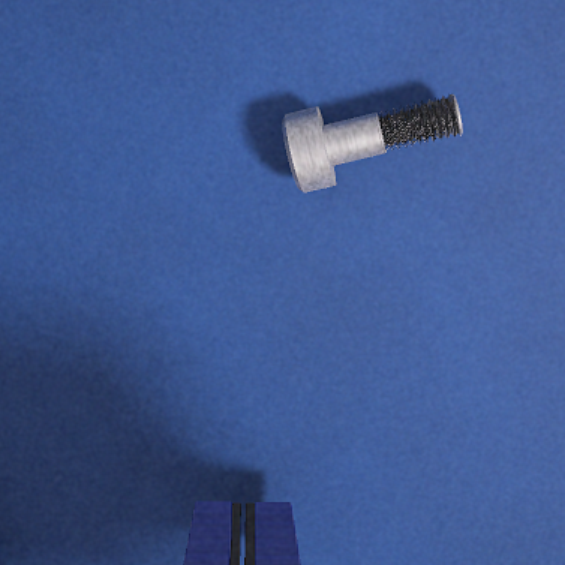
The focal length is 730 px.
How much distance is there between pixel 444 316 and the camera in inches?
6.00

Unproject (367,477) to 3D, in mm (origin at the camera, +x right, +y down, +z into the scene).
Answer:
(19, 43, 166)

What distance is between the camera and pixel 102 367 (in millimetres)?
164

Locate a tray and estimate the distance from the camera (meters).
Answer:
(176,258), 0.154 meters

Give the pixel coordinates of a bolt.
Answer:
(360, 137)

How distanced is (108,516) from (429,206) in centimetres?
10.4

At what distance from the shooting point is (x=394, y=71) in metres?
0.138

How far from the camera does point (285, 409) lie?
163 millimetres

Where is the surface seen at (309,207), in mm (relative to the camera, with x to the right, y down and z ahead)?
(6, -15, 148)

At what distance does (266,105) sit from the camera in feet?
0.467

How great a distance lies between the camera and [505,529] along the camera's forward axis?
0.166 m

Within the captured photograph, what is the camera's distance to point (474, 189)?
5.66 inches

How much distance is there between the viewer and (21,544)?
181 millimetres
